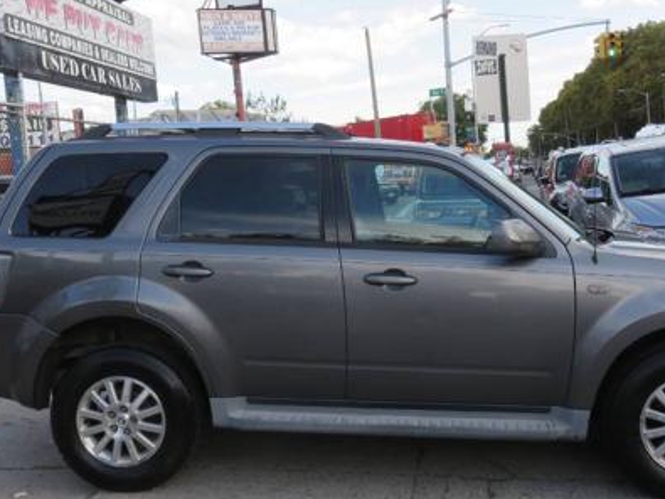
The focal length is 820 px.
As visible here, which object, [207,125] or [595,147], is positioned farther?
[595,147]

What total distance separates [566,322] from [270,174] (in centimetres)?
169

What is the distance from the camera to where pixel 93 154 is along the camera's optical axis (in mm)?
4526

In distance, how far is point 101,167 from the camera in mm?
4508

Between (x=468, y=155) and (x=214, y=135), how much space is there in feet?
4.52

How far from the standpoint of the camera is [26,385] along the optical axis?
14.6 feet

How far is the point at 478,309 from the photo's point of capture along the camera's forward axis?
3.92m

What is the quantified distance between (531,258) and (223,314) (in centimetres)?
156

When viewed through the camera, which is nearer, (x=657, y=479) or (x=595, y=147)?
(x=657, y=479)

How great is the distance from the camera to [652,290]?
380cm

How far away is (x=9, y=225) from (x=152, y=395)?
1.22 meters

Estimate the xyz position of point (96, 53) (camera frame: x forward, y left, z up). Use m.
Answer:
(12.02, 3.40, 2.84)

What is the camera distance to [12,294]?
4402mm

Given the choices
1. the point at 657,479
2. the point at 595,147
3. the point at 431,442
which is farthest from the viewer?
the point at 595,147

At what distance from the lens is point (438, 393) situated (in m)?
4.03

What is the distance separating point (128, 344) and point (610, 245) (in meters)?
2.54

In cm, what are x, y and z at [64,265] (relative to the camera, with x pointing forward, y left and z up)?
(434, 138, -8)

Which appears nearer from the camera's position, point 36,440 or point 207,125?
point 207,125

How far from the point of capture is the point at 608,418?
3910 mm

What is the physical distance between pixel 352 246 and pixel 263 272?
1.52 feet

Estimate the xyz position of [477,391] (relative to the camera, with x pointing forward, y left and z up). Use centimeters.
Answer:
(399, -71, -70)

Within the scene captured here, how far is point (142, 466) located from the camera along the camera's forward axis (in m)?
4.33

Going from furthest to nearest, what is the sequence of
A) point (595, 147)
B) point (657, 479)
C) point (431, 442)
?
point (595, 147)
point (431, 442)
point (657, 479)
